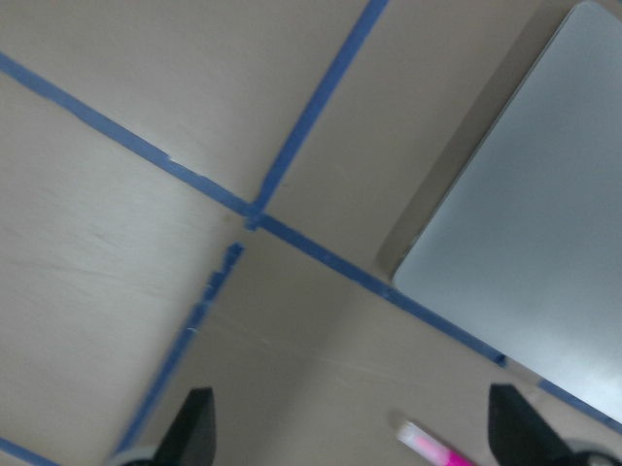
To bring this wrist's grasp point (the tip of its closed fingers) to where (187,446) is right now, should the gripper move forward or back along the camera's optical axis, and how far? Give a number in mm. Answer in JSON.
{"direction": "back", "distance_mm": 45}

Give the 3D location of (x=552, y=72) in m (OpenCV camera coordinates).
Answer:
(0.156, -0.105, 0.294)

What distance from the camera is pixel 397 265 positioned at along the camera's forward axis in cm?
32.5

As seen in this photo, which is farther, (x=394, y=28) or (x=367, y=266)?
(x=367, y=266)

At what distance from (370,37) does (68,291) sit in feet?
0.912

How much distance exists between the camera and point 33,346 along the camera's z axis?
337 mm

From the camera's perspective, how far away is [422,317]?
0.334 m

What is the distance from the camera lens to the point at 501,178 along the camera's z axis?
308 mm

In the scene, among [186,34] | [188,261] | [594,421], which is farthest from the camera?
[594,421]

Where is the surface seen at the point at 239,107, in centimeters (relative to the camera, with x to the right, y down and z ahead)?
(-5.1, -8.4, 30.2)

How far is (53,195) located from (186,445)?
0.261m

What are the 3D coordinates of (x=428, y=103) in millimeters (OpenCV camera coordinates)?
(76, -87, 303)

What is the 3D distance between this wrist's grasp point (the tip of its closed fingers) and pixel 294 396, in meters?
0.201

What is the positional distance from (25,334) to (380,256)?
27.0 centimetres

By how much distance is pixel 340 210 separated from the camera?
31.8cm

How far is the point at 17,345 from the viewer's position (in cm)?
33.6

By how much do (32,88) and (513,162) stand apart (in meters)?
0.327

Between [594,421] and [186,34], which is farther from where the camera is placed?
[594,421]

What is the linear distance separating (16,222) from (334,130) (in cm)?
23.4

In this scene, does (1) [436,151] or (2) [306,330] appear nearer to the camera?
(1) [436,151]

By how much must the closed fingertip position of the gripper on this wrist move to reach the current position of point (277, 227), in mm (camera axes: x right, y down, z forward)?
(-39, -62, 159)

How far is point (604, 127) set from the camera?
0.990 feet

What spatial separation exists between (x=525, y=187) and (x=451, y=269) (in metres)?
0.075

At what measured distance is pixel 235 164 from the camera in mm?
310

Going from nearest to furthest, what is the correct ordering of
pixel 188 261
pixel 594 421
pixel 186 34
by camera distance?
pixel 186 34
pixel 188 261
pixel 594 421

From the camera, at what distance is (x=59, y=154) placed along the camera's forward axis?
0.307 meters

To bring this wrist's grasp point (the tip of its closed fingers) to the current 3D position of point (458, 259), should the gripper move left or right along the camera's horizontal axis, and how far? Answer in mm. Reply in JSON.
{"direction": "right", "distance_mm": 90}
